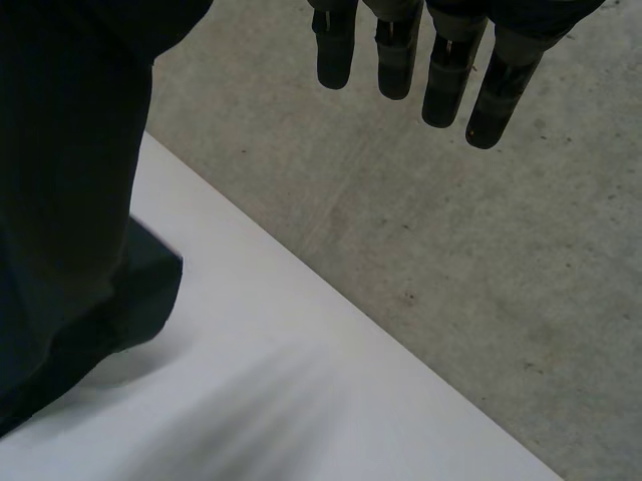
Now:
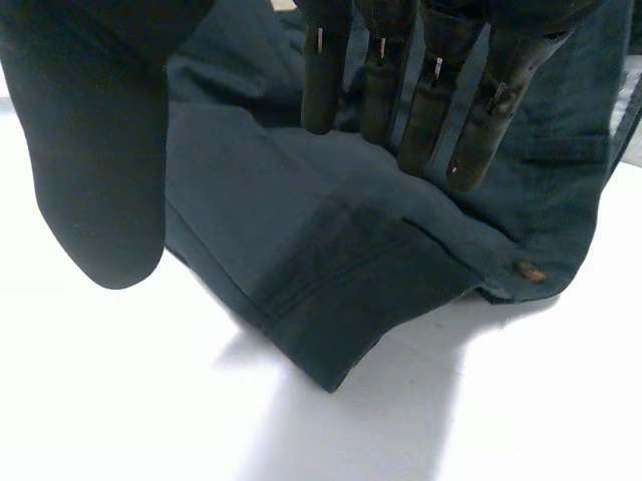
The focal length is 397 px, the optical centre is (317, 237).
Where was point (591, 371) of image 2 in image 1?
out of view
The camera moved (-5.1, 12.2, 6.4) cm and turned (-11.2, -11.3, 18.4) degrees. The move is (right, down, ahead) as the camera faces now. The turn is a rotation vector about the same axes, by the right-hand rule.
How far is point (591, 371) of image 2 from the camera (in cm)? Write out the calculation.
Match in image 1: out of view, so can't triangulate
Estimated depth ≈ 18.4 cm
